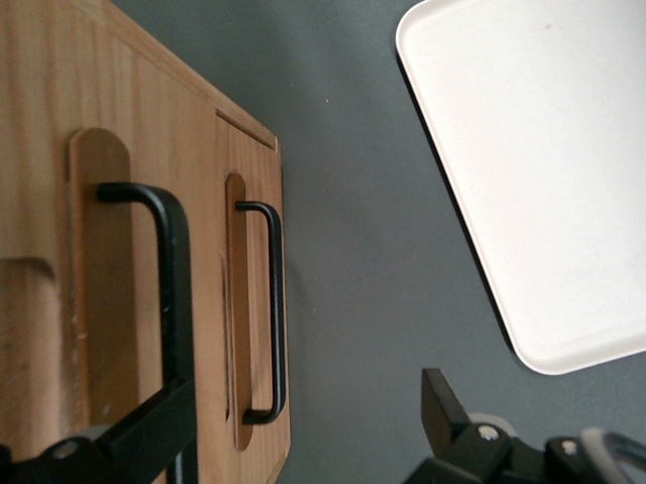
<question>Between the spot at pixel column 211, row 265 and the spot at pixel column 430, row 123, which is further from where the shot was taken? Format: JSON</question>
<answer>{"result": "spot at pixel column 430, row 123"}</answer>
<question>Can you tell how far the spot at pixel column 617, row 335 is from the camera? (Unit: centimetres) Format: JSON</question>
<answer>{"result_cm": 36.7}</answer>
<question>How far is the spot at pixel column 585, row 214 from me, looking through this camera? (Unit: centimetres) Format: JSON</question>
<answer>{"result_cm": 36.7}</answer>
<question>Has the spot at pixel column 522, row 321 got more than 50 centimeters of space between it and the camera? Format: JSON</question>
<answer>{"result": false}</answer>
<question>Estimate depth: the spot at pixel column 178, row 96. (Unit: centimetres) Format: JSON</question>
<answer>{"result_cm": 21.2}</answer>
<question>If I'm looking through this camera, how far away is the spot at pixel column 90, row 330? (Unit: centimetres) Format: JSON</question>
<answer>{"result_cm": 13.9}</answer>
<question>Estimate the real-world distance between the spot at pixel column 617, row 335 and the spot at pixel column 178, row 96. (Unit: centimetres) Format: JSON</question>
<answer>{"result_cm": 42.5}</answer>
